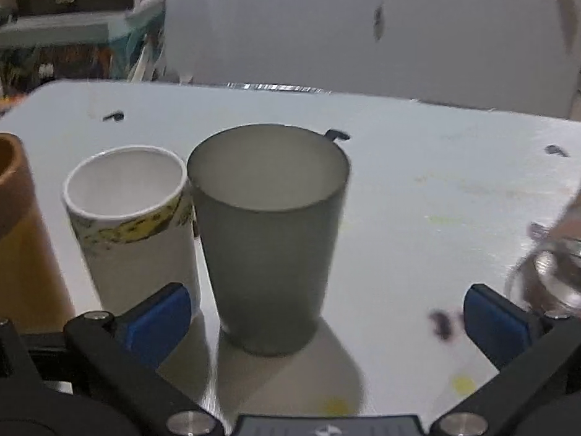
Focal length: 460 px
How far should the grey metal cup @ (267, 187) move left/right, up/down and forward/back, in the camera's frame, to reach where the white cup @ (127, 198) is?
left 6.8 centimetres, down 0.5 centimetres, back 2.9 centimetres

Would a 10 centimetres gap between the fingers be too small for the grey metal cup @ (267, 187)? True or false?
false

